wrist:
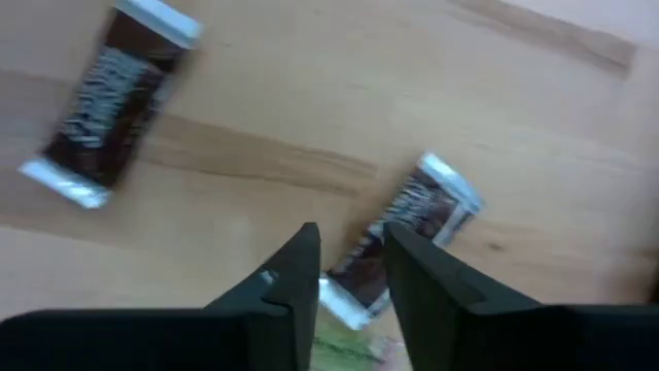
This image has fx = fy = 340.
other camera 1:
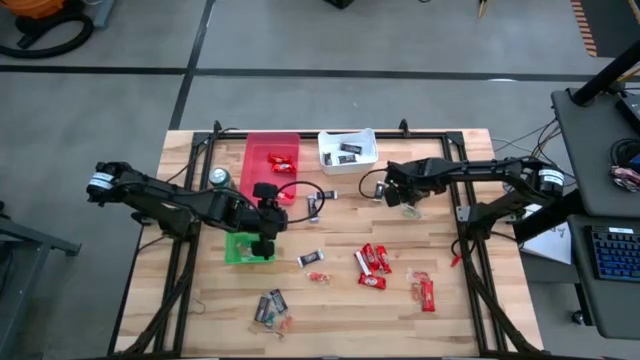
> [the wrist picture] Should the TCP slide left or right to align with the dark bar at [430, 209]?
right
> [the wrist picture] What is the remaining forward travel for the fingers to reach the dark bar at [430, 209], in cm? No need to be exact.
~3 centimetres
